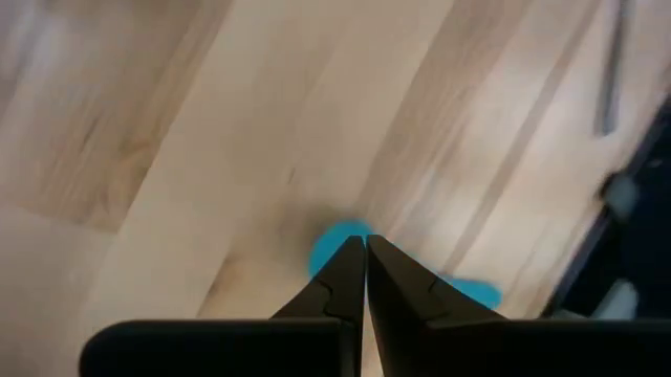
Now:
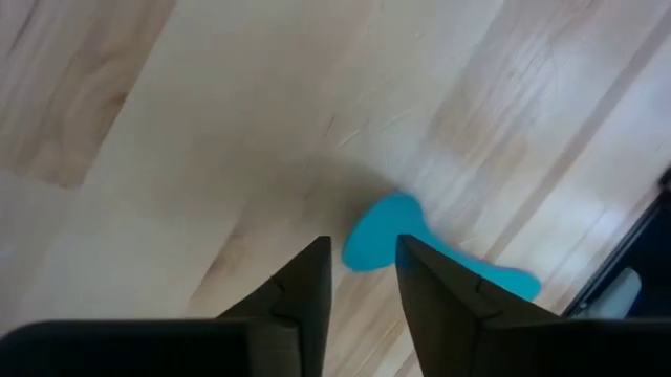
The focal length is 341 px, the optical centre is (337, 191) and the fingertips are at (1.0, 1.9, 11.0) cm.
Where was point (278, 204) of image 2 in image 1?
[257, 239]
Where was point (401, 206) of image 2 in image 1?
[358, 231]
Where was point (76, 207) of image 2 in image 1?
[116, 246]
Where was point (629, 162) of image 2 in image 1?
[563, 180]
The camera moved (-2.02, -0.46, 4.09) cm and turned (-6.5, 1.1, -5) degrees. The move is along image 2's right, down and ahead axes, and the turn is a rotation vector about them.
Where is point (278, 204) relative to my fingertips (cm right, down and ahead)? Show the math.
Match in image 1: (257, 239)
Lens distortion: small
Corrected for the turn = (257, 239) rotated by (6.5, -1.1, 5) degrees = (249, 193)
Parallax in x = 249 - 278 = -29 px
Pixels from centre = 249 - 337 = -88 px
Depth = (focal length * move right - pixels from centre * move ahead) / parallax = (341 * (-2.02) - (-88) * 4.09) / (-29) = (-688.82 - (-359.92)) / (-29) = -328.9 / (-29) = 11.3 cm
Right of the camera = (x - centre x) * depth / focal length = (278 - 337) * 11.3 / 341 = -2.0 cm
Down from the camera = (y - centre y) * depth / focal length = (204 - 191) * 11.3 / 341 = 0.4 cm
Offset = (right, down, depth) - fingertips = (-2.0, 0.4, 11.3) - (1.0, 1.9, 11.0) = (-3.0, -1.5, 0.3) cm
If I closed now, would that point be between the fingertips? maybe
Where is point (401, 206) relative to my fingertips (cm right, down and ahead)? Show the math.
Match in image 1: (358, 231)
Lens distortion: small
Corrected for the turn = (358, 231) rotated by (6.5, -1.1, 5) degrees = (349, 194)
Parallax in x = 349 - 401 = -52 px
Pixels from centre = 349 - 337 = 12 px
Depth = (focal length * move right - pixels from centre * move ahead) / parallax = (341 * (-2.02) - 12 * 4.09) / (-52) = (-688.82 - 49.08) / (-52) = -737.9 / (-52) = 14.2 cm
Right of the camera = (x - centre x) * depth / focal length = (401 - 337) * 14.2 / 341 = 2.7 cm
Down from the camera = (y - centre y) * depth / focal length = (206 - 191) * 14.2 / 341 = 0.6 cm
Offset = (right, down, depth) - fingertips = (2.7, 0.6, 14.2) - (1.0, 1.9, 11.0) = (1.7, -1.3, 3.2) cm
If I closed now, would that point be between the fingertips? no
